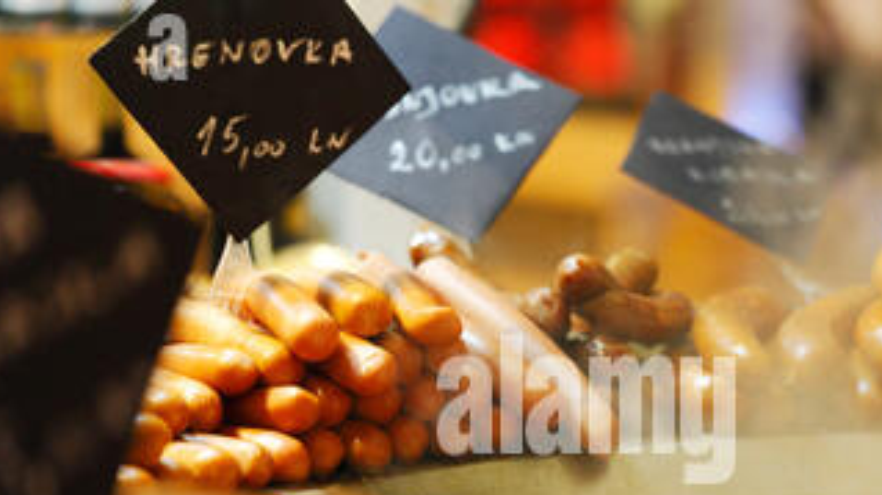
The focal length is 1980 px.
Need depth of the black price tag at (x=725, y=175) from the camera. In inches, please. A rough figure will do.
52 in.
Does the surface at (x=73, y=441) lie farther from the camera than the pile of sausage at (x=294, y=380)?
No.
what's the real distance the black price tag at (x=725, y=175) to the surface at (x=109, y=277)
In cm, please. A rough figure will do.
63 cm.
